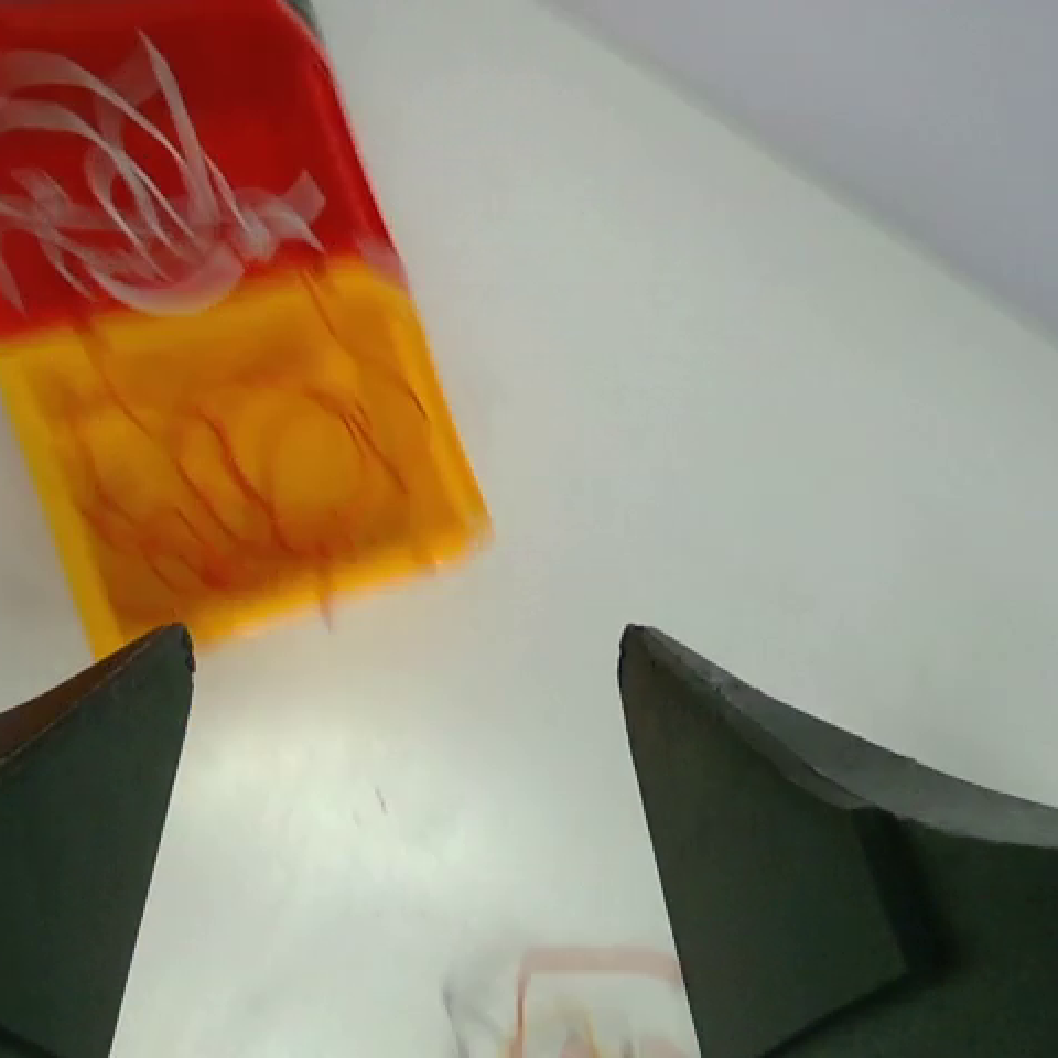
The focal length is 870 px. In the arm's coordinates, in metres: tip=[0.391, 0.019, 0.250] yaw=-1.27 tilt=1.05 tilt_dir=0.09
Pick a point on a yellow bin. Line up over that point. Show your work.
Yellow bin: pixel (243, 463)
Going straight down, the gripper lands at: (213, 647)
Gap right in the picture: about 0.009 m
Gap up in the picture: about 0.079 m
Picture right, in the arm's axes = (cos(yaw), sin(yaw)) = (cos(-1.27), sin(-1.27)) = (0.296, -0.955)
Picture up, in the arm's axes = (-sin(yaw), cos(yaw)) = (0.955, 0.296)
Move = gap right * picture right + gap up * picture up = 0.009 * (0.296, -0.955) + 0.079 * (0.955, 0.296) = (0.078, 0.015) m
New position = tip + move = (0.391, 0.019) + (0.078, 0.015) = (0.469, 0.034) m
Distance to move = sqrt(0.078^2 + 0.015^2) = 0.079 m
Already lined up (within 0.02 m)? 0.079 >= 0.02, so no
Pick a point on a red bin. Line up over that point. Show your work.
Red bin: pixel (124, 166)
Going straight down, the gripper lands at: (213, 647)
Gap right in the picture: about -0.047 m
Gap up in the picture: about 0.197 m
Picture right, in the arm's axes = (cos(yaw), sin(yaw)) = (cos(-1.27), sin(-1.27)) = (0.296, -0.955)
Picture up, in the arm's axes = (-sin(yaw), cos(yaw)) = (0.955, 0.296)
Move = gap right * picture right + gap up * picture up = -0.047 * (0.296, -0.955) + 0.197 * (0.955, 0.296) = (0.174, 0.103) m
New position = tip + move = (0.391, 0.019) + (0.174, 0.103) = (0.565, 0.122) m
Distance to move = sqrt(0.174^2 + 0.103^2) = 0.202 m
Already lined up (within 0.02 m)? 0.202 >= 0.02, so no
